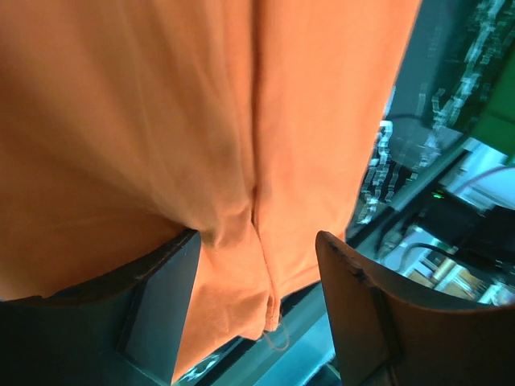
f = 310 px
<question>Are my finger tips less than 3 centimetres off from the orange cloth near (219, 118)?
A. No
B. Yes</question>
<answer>A</answer>
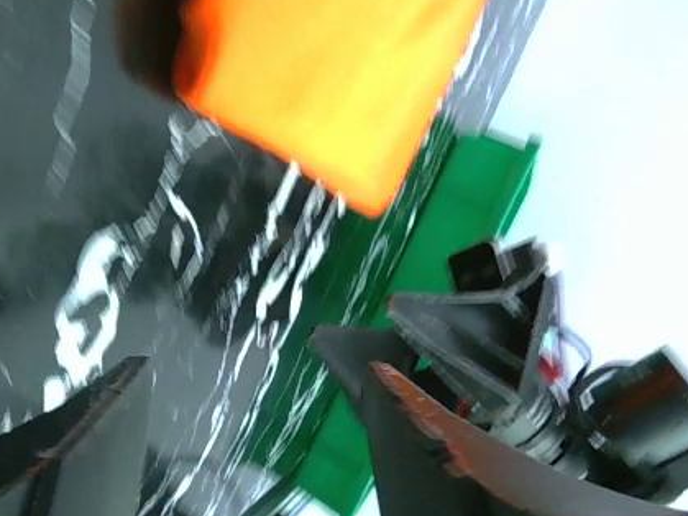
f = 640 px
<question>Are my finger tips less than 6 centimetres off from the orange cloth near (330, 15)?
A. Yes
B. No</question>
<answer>B</answer>
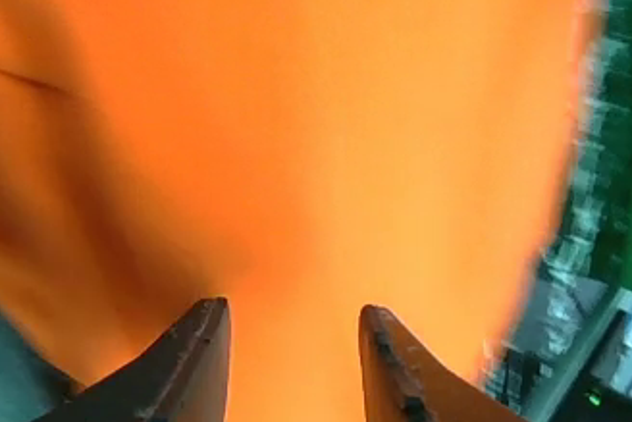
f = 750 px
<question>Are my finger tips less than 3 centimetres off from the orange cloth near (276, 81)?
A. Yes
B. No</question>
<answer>B</answer>
